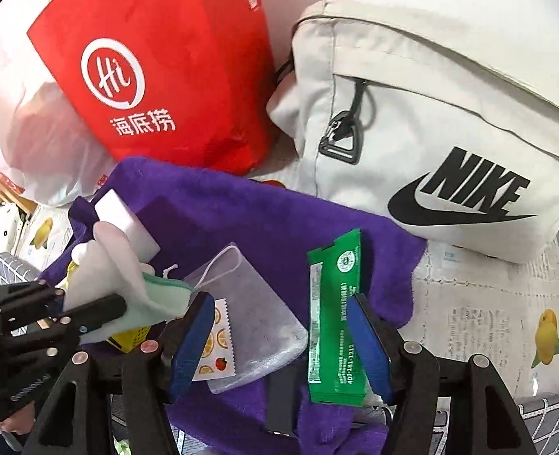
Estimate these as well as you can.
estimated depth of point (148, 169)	26.4 centimetres.
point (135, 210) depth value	27.2 centimetres.
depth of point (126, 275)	14.6 centimetres.
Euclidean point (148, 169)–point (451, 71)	31.1 centimetres.
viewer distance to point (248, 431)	14.4 centimetres.
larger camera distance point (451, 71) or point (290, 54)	Point (290, 54).
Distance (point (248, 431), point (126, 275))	14.6 centimetres.
